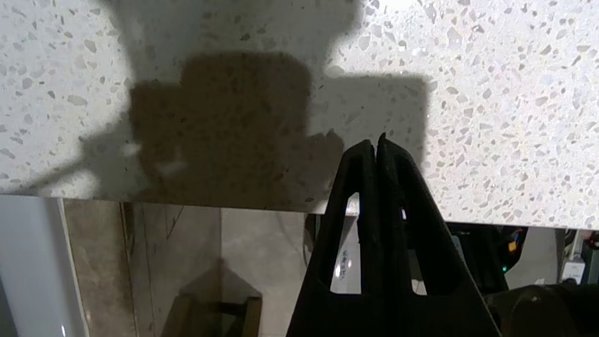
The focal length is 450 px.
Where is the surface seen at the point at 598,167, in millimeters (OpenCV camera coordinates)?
(135, -1, 190)

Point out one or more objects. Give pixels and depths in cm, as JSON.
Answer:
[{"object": "counter", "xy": [551, 63], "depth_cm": 17.1}]

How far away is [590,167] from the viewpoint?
0.622 feet

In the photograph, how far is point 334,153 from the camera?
0.625ft

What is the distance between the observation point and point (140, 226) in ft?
1.903

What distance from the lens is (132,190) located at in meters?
0.201

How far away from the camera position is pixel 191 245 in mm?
998

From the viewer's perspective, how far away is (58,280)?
0.531 m

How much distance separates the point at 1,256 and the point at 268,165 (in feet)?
1.470

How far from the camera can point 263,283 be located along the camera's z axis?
1384 mm

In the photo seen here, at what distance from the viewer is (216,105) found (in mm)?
183

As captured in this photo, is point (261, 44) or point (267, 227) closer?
point (261, 44)

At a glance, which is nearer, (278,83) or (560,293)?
(278,83)

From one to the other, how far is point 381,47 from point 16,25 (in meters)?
0.133

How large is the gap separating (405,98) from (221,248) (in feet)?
3.974

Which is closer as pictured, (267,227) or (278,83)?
(278,83)

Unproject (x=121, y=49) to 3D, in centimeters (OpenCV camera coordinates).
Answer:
(-6.6, -4.4, 17.4)

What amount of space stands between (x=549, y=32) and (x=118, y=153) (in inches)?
7.08
